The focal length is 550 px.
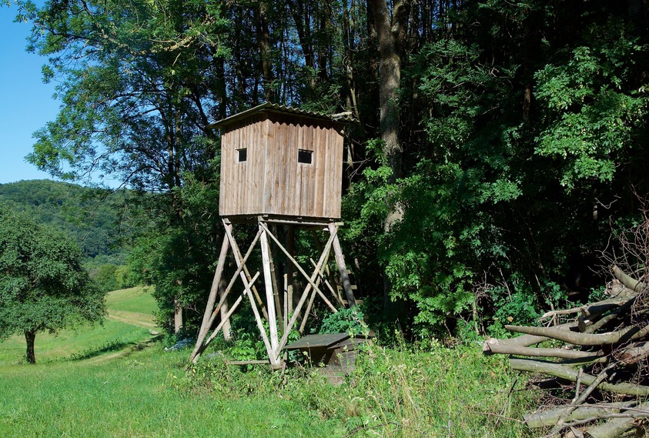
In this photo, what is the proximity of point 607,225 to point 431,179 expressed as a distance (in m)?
4.09

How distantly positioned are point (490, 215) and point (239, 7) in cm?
1348

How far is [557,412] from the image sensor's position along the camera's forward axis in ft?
16.9

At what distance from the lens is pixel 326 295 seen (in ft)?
63.2

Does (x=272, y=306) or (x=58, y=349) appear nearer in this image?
(x=272, y=306)

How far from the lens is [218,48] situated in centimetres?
1792

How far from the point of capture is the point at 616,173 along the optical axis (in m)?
11.9

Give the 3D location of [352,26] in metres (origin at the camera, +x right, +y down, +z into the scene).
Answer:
(1.10, -7.43, 21.39)

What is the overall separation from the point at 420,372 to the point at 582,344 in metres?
2.36

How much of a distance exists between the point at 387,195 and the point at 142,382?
7.47m

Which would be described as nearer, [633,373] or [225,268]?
[633,373]

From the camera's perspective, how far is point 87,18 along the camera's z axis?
19.6 meters

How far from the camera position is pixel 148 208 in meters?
25.4

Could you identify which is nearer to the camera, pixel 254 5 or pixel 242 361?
pixel 242 361

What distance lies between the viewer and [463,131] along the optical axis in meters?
13.5

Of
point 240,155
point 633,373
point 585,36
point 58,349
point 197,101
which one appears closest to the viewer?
point 633,373

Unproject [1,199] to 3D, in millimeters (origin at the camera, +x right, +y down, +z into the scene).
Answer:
(-17100, -1020, 29375)

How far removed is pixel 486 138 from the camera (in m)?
12.9

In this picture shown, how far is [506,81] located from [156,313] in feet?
82.4

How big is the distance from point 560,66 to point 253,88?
14.7 metres

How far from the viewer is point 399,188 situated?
14.1 meters

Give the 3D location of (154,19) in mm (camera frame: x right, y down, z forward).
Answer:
(-5417, -6348, 17641)

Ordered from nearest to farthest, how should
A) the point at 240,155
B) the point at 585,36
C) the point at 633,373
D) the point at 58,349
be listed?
the point at 633,373 → the point at 585,36 → the point at 240,155 → the point at 58,349
